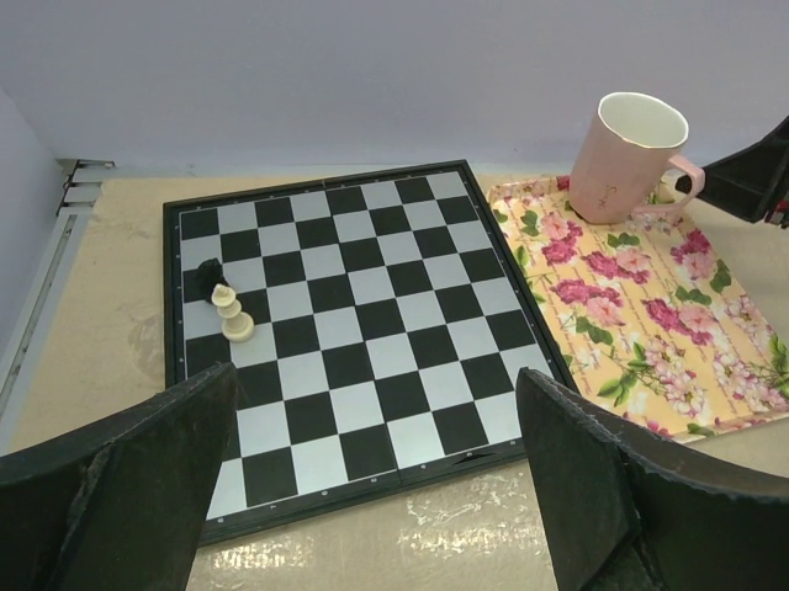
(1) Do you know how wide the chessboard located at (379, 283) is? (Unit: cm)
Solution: 31.1 cm
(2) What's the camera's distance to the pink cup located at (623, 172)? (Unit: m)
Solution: 0.438 m
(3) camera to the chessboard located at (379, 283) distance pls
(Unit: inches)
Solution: 17.0 in
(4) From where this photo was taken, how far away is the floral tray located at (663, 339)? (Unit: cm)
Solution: 43.8 cm
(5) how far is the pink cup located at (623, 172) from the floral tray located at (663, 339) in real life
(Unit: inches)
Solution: 6.2 in
